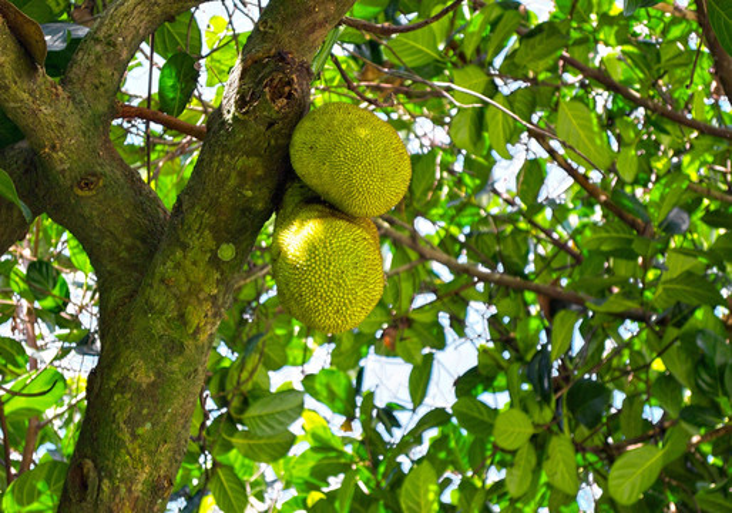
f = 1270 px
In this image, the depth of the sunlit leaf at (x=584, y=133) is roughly 3.16 m.
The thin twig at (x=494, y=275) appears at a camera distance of 3.38 m.
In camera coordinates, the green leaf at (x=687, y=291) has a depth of 3.08 m.
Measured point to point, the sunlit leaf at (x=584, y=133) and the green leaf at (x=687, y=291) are 0.46 m apart.
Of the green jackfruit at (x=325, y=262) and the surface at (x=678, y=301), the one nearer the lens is the green jackfruit at (x=325, y=262).
